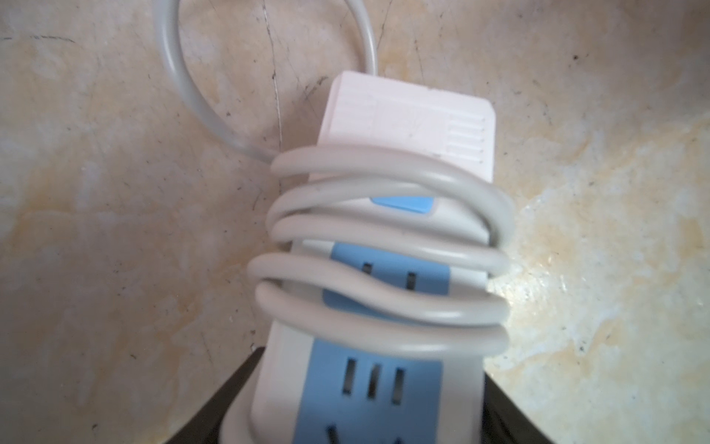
Aligning with the power strip @ (x=406, y=123). Lateral correction? Vertical correction (mm)? Format: JSON Use signs: + is right and up.

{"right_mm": 15, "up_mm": 78}

Quick check: fingertips to the power strip @ (x=406, y=123), along the approach axis, how far (mm)? Format: JSON

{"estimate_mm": 20}

